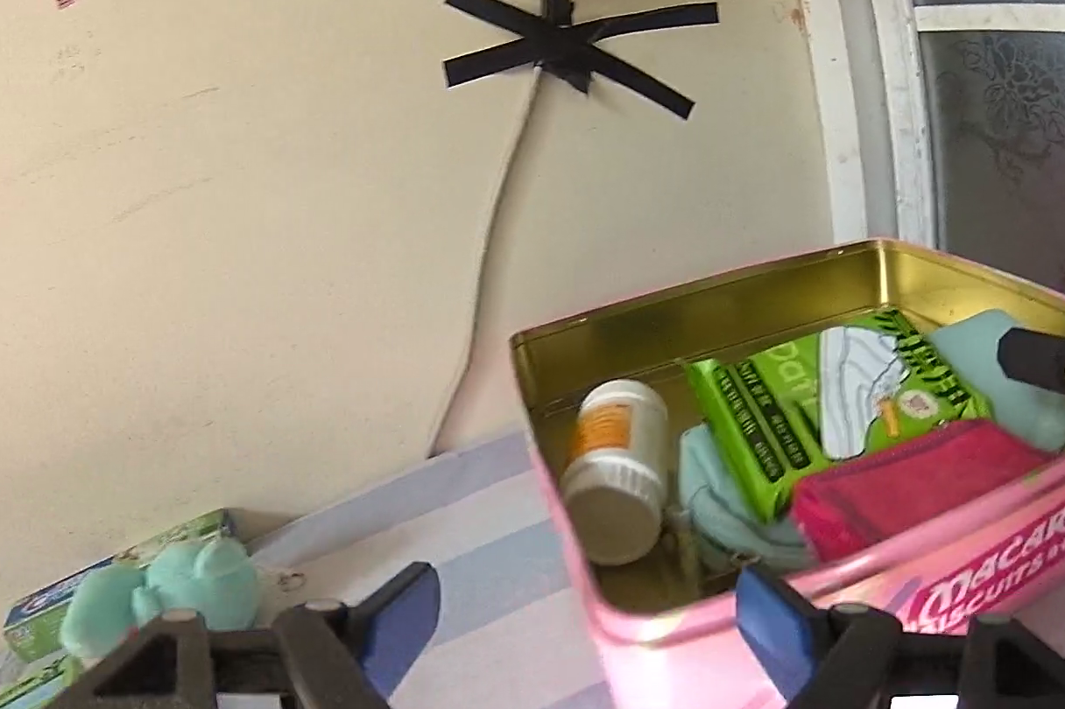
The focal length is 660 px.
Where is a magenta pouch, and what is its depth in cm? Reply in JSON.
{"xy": [909, 485], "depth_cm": 22.8}
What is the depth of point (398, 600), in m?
0.122
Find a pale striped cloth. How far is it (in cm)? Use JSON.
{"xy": [479, 490], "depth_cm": 40.0}
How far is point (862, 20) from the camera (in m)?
0.460
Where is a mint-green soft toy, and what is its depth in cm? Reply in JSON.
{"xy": [172, 591], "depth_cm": 26.0}
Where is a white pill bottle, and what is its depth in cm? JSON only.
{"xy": [616, 473], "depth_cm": 28.2}
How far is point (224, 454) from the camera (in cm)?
38.9
